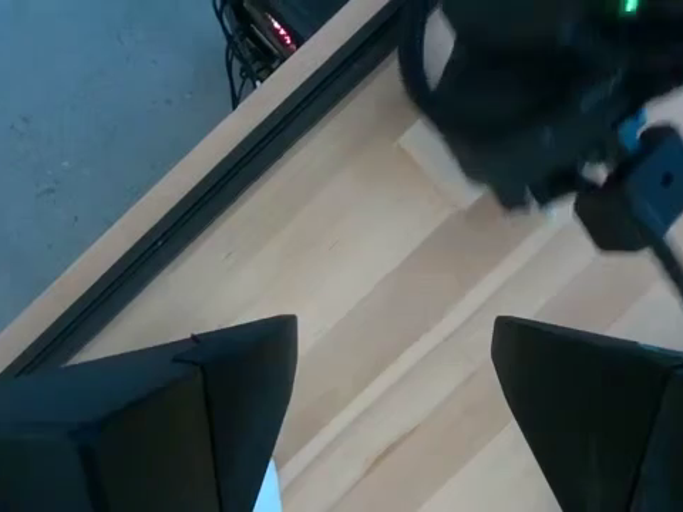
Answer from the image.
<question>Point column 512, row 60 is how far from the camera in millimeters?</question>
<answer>161 mm.</answer>
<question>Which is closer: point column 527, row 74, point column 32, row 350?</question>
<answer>Point column 527, row 74.</answer>
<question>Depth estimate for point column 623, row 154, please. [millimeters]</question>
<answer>203 mm.</answer>
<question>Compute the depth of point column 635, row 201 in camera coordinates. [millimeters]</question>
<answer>199 mm.</answer>
